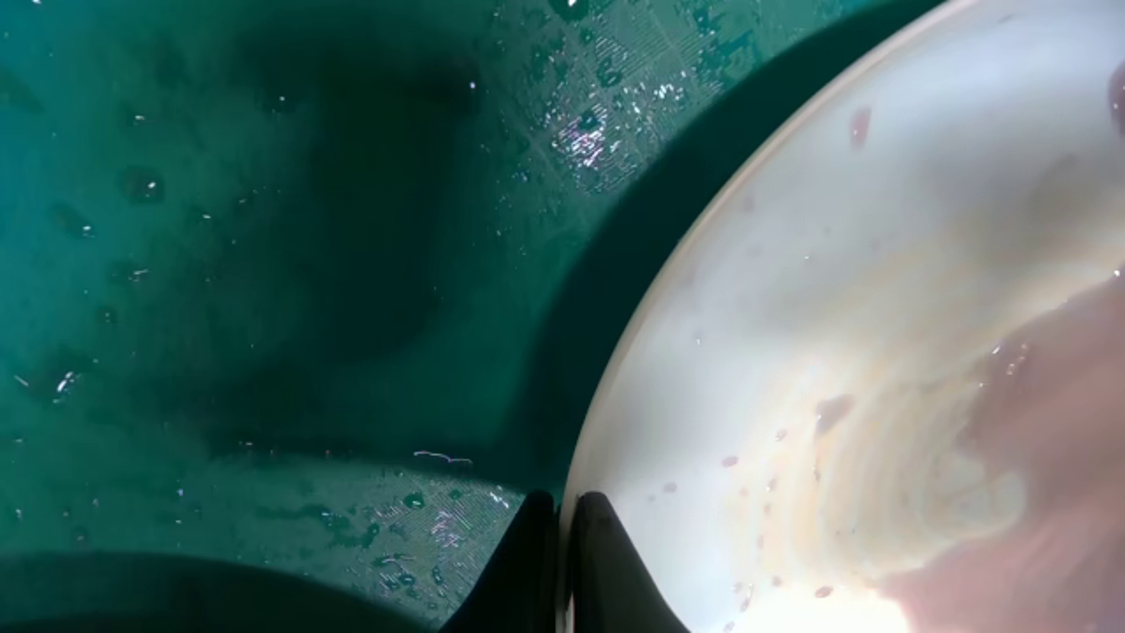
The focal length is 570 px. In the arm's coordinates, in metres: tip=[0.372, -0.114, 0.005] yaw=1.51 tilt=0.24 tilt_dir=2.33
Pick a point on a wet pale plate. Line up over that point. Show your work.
Wet pale plate: at (879, 317)
Spot straight below the gripper: (552, 487)
Gap right in the picture ~ 0.057 m
Gap up in the picture ~ 0.033 m
Picture right, in the arm's axes = (cos(yaw), sin(yaw)) = (cos(1.51), sin(1.51)) = (0.061, 0.998)
Picture up, in the arm's axes = (-sin(yaw), cos(yaw)) = (-0.998, 0.061)
Move = gap right * picture right + gap up * picture up = 0.057 * (0.061, 0.998) + 0.033 * (-0.998, 0.061) = (-0.029, 0.059) m
New position = tip + move = (0.372, -0.114) + (-0.029, 0.059) = (0.343, -0.055) m
Length of the move = sqrt((-0.029)**2 + 0.059**2) = 0.066 m
Already lined up (within 0.02 m)? 0.066 >= 0.02, so no
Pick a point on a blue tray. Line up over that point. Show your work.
Blue tray: at (264, 264)
Spot straight below the gripper: (552, 487)
Gap right in the picture ~ -0.044 m
Gap up in the picture ~ 0.043 m
Picture right, in the arm's axes = (cos(yaw), sin(yaw)) = (cos(1.51), sin(1.51)) = (0.061, 0.998)
Picture up, in the arm's axes = (-sin(yaw), cos(yaw)) = (-0.998, 0.061)
Move = gap right * picture right + gap up * picture up = -0.044 * (0.061, 0.998) + 0.043 * (-0.998, 0.061) = (-0.046, -0.041) m
New position = tip + move = (0.372, -0.114) + (-0.046, -0.041) = (0.326, -0.155) m
Length of the move = sqrt((-0.046)**2 + (-0.041)**2) = 0.062 m
Already lined up (within 0.02 m)? 0.062 >= 0.02, so no
